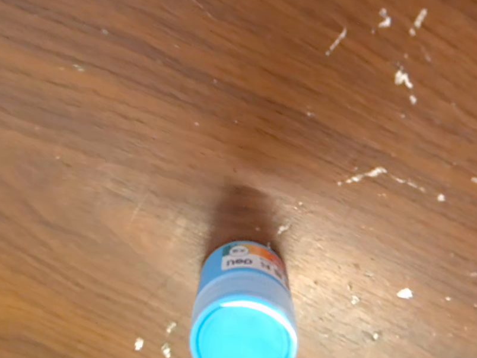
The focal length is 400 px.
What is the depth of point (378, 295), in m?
0.15
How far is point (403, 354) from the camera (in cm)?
16.0
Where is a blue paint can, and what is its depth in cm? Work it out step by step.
Pixel: (245, 336)
Edges: (193, 315), (293, 315)
Apparent size = 293 - 193 = 100 px
True size: about 3.0 cm
Depth = focal length * true size / apparent size = 400 * 3.0 / 100 = 12.0 cm
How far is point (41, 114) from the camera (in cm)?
13.7
